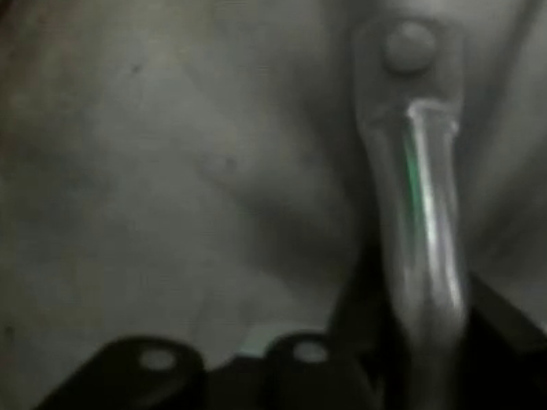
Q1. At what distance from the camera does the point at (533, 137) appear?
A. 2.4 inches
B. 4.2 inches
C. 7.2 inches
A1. C. 7.2 inches

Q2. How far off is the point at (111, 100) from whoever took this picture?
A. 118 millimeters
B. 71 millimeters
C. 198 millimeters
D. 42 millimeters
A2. C. 198 millimeters

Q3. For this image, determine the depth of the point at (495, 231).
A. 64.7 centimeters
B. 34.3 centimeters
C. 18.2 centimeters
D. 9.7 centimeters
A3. C. 18.2 centimeters

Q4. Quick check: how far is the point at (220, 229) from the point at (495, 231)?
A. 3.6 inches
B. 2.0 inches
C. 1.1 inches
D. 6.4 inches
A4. B. 2.0 inches

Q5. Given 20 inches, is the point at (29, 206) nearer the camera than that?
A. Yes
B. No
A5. A. Yes

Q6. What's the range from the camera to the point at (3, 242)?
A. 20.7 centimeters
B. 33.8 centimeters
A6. A. 20.7 centimeters

